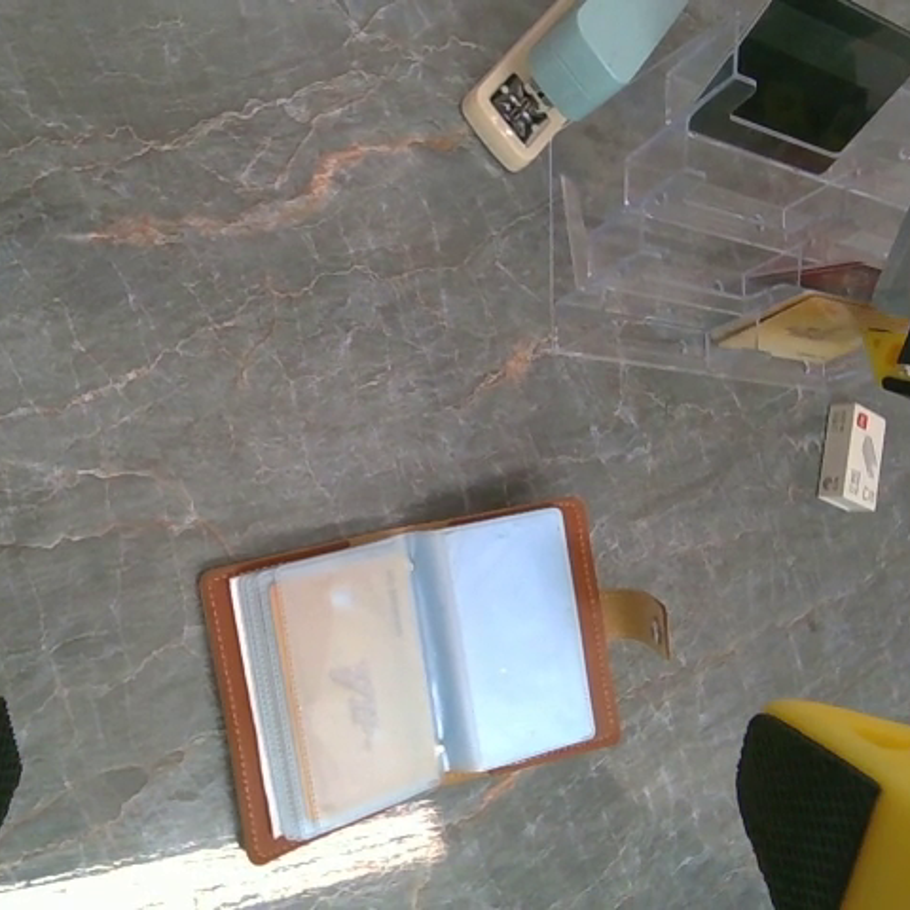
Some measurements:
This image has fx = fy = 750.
If the pale pocketed card near column 342, row 692 were knocked directly away from the dark card near column 812, row 78, would it slide toward the left or right edge of the picture?
left

Would it be a mistake to describe the dark card near column 812, row 78 as being to the right of the pale pocketed card near column 342, row 692 in this photo?
no

If the items were listed from top to bottom as they appear in the image, would the dark card near column 812, row 78 come after the pale pocketed card near column 342, row 692?
no

Starting a slow downward pan at the top of the picture, which would a viewer see before the other: the dark card near column 812, row 78 or the pale pocketed card near column 342, row 692?
the dark card

